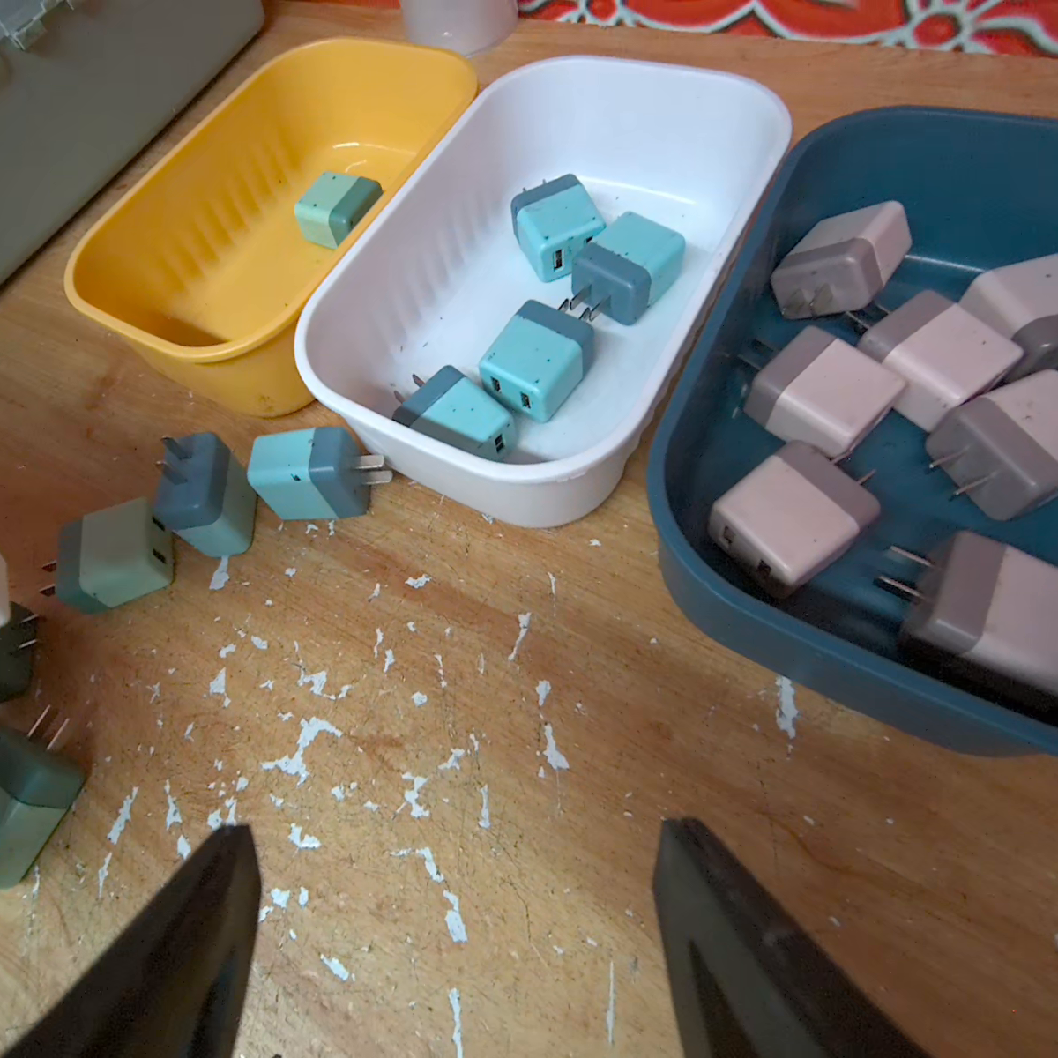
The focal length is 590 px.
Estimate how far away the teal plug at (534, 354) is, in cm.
28.9
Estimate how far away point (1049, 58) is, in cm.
35.7
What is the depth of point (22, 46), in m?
0.394
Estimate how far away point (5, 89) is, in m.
0.401
